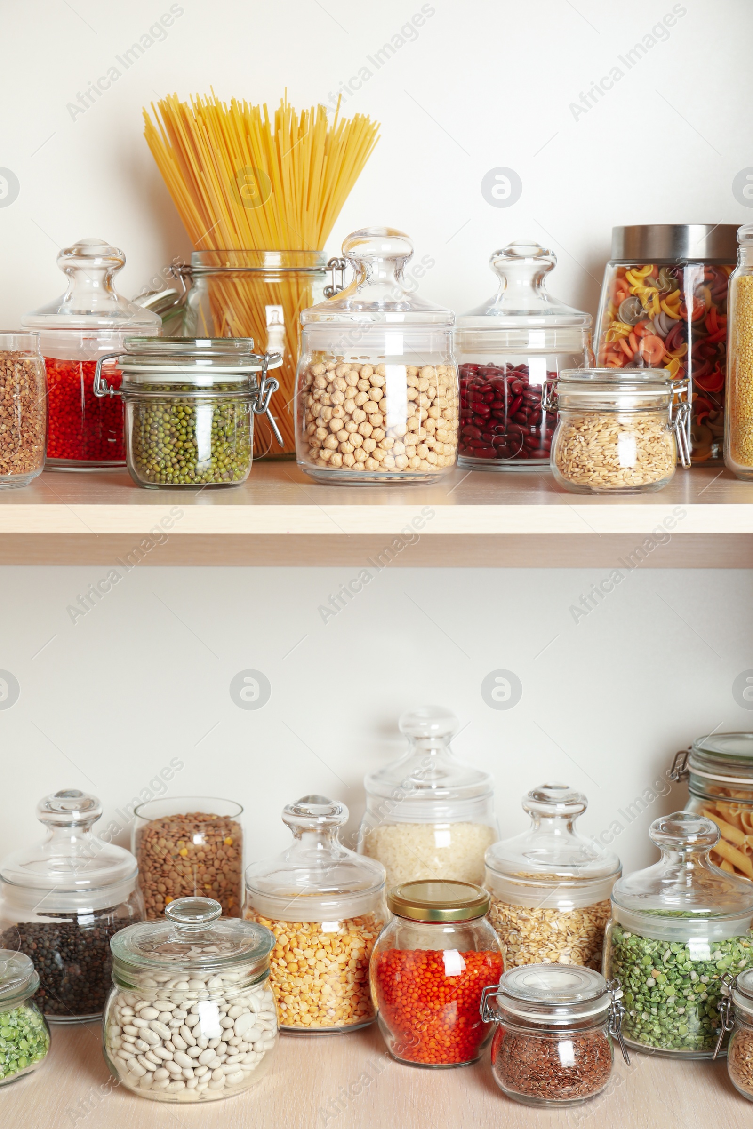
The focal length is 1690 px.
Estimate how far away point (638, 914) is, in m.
1.18
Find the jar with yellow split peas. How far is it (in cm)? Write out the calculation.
Location: (318, 920)
Edges: (312, 796), (325, 1031)
Size in pixels = √((325 − 312)² + (1031 − 796)²) = 235 px
Real size ≈ 16.8 cm
Depth = focal length × real size ÷ size in pixels = 1690 × 16.8 ÷ 235 = 120.8 cm
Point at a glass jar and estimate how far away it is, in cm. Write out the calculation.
Location: (377, 374)
Edges: (375, 480), (377, 227)
Size in pixels = √((377 − 375)² + (480 − 227)²) = 253 px
Real size ≈ 17.0 cm
Depth = focal length × real size ÷ size in pixels = 1690 × 17.0 ÷ 253 = 113.6 cm
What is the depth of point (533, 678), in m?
1.36
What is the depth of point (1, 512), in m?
1.07
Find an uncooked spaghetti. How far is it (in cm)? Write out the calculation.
Location: (256, 202)
Edges: (243, 104), (290, 449)
Size in pixels = √((290 − 243)² + (449 − 104)²) = 348 px
Real size ≈ 25.2 cm
Depth = focal length × real size ÷ size in pixels = 1690 × 25.2 ÷ 348 = 122.4 cm
